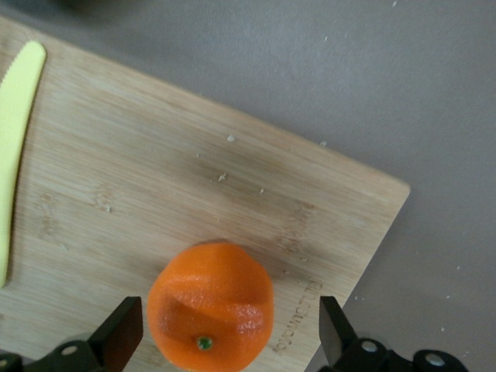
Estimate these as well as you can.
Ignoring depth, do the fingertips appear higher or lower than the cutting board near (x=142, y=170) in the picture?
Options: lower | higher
lower

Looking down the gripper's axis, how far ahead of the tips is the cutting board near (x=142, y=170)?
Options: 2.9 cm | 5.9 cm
2.9 cm

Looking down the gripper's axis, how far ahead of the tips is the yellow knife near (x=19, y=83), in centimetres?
1.8 cm

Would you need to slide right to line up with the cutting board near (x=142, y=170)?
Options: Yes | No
No

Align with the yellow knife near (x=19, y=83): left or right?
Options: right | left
left

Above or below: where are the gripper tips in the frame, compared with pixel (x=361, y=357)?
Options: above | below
above

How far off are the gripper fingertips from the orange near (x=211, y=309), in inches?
0.7 in

